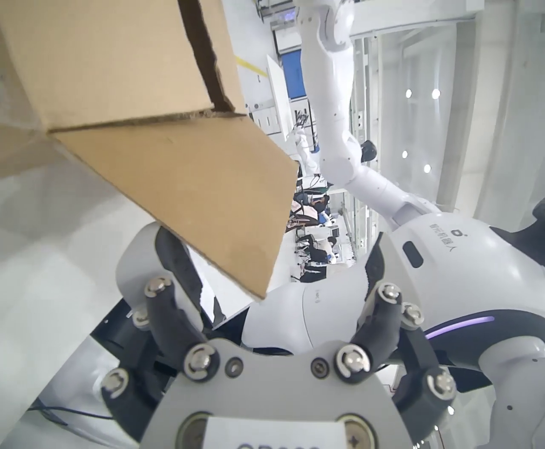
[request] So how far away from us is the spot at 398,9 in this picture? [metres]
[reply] Around 3.580 m.
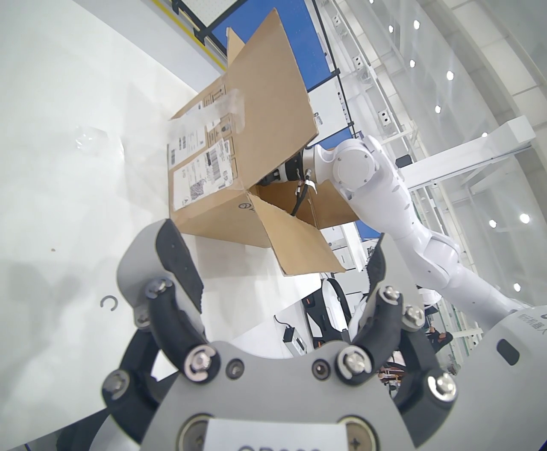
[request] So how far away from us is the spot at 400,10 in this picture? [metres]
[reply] Around 4.528 m.
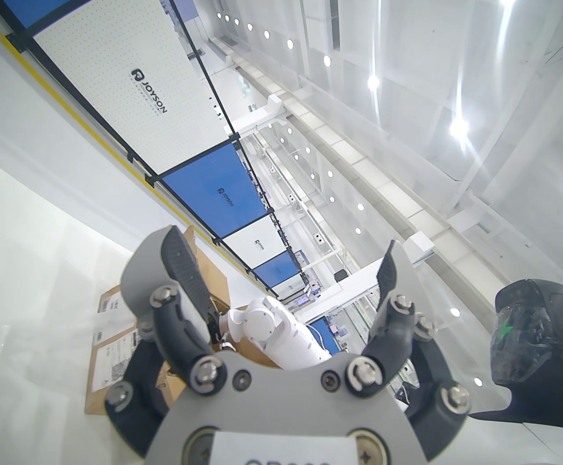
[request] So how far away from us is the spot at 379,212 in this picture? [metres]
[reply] Around 5.834 m.
